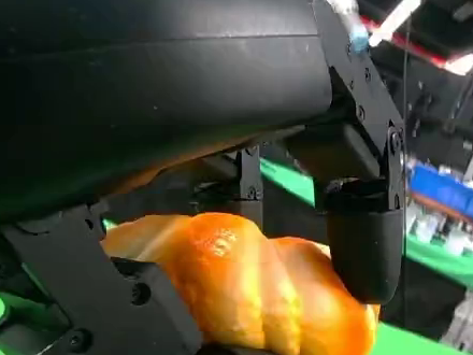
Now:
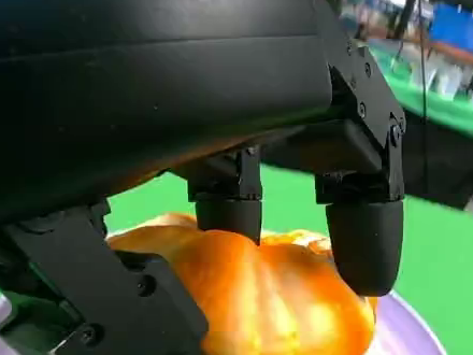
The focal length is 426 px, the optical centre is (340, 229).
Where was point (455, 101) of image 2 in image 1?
[431, 244]
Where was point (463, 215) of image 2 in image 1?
[439, 344]
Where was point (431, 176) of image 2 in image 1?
[408, 310]
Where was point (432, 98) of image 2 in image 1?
[412, 240]
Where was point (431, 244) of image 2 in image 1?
out of view
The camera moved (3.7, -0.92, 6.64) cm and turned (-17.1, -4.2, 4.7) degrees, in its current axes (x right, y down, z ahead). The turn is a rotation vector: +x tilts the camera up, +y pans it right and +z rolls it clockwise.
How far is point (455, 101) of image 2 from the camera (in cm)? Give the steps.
In image 1: (431, 244)
Lens distortion: small
Corrected for the turn = (431, 244) rotated by (17.1, 4.2, -4.7) degrees = (464, 104)
Disparity in x = 464 - 455 = 9 px, too small to triangulate
Estimated depth ≈ 91.9 cm
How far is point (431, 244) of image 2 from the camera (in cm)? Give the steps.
In image 1: out of view, so can't triangulate
Estimated depth ≈ 40.7 cm
